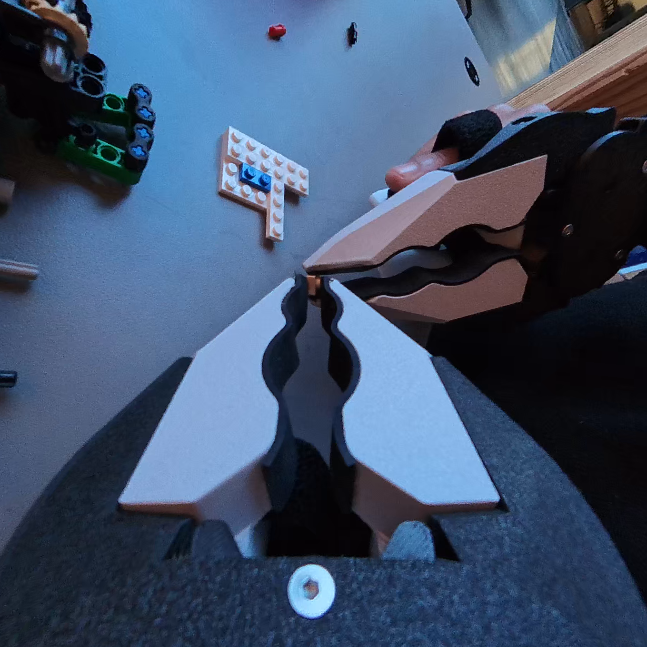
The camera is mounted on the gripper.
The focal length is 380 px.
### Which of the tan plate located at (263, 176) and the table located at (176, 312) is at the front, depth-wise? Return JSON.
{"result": "table"}

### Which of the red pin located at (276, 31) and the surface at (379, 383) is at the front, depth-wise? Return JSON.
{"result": "surface at (379, 383)"}

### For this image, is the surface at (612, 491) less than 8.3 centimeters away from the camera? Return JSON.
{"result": false}

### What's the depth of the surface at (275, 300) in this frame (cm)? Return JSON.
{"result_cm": 11.9}

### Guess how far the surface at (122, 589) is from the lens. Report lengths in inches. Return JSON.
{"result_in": 1.9}

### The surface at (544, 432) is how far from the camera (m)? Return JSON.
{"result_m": 0.231}

